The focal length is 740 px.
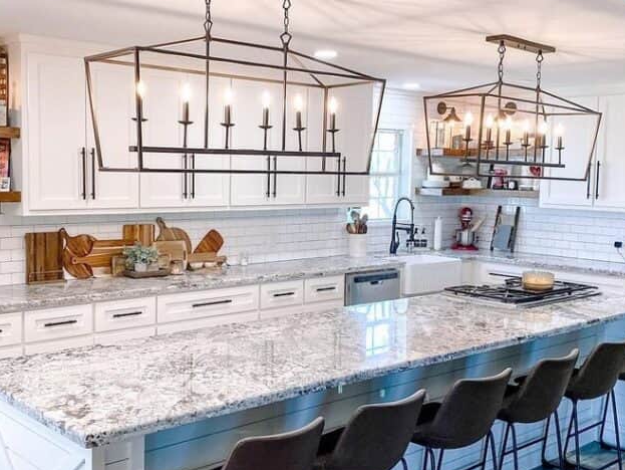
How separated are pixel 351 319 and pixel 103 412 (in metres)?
1.73

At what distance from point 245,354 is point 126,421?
2.91ft

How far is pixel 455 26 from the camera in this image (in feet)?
12.5

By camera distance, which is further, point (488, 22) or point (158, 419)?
point (488, 22)

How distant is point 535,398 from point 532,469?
3.80ft

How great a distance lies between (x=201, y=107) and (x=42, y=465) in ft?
10.4

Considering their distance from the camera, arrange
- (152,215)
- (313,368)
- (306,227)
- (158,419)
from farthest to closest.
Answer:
(306,227), (152,215), (313,368), (158,419)

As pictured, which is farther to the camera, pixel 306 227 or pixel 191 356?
pixel 306 227

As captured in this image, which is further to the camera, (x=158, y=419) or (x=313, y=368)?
(x=313, y=368)

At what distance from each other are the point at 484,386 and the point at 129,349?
1.40 m

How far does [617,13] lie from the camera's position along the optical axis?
348 cm

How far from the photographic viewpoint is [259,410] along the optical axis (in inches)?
110

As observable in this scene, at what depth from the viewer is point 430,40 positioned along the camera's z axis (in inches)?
167

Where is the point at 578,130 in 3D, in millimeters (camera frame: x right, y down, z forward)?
(2223, -878, 6315)

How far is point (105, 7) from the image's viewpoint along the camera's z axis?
3487mm

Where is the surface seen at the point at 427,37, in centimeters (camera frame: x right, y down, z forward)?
(64, -109, 414)

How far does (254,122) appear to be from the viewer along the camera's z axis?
5.35m

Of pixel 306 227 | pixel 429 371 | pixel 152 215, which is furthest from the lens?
pixel 306 227

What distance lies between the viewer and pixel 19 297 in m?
4.13

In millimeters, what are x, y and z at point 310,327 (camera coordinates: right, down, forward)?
(-11, 432, 3452)

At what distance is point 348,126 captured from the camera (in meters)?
5.95

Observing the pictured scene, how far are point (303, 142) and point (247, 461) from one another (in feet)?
11.9

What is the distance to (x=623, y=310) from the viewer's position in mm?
4052
